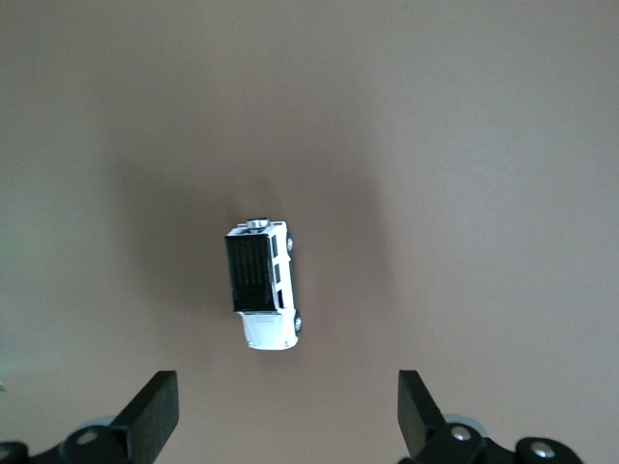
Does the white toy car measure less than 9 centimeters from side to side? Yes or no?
Yes

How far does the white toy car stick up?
Its top is 4.9 centimeters up.

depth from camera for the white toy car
I'd estimate 32.5 centimeters.

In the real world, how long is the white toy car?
Around 12.6 centimeters, longest side.

